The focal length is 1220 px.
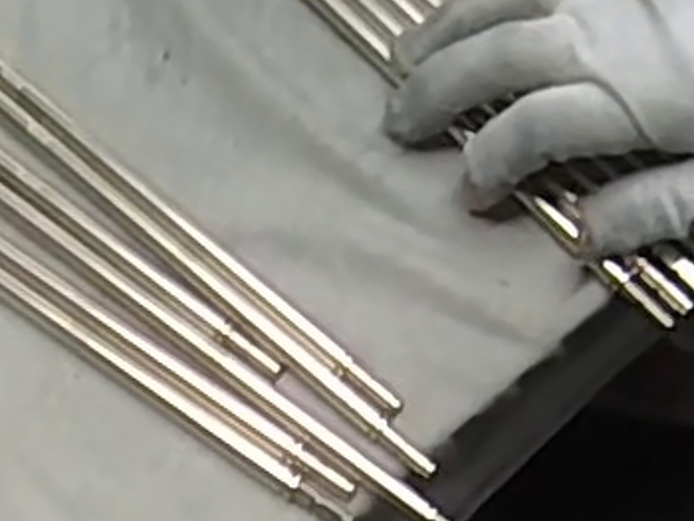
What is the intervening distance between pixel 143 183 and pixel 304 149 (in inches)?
1.98

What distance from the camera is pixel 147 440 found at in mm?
354

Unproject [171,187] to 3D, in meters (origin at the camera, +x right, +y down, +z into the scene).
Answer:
(-0.054, -0.022, 0.375)

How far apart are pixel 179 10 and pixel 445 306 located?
0.129 metres

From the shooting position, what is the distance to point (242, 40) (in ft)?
1.289

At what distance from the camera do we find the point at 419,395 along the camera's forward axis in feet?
1.165

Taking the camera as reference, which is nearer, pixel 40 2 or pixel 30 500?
pixel 30 500

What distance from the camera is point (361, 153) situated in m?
0.379

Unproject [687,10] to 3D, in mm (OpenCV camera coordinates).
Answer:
(95, -70, 341)

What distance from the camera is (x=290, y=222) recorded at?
37.2 centimetres

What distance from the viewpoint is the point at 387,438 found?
0.350 metres

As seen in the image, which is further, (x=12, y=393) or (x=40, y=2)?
(x=40, y=2)

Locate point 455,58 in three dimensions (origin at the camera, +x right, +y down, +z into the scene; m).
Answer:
(0.032, -0.059, 0.359)

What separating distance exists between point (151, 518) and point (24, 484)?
3.8 centimetres

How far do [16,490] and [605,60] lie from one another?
0.675 feet

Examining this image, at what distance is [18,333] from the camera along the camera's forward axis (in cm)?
36.5

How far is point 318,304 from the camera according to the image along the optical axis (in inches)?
14.37

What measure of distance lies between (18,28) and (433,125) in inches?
5.43

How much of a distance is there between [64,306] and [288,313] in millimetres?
67

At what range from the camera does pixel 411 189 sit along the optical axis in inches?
14.83

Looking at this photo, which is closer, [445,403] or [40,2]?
[445,403]
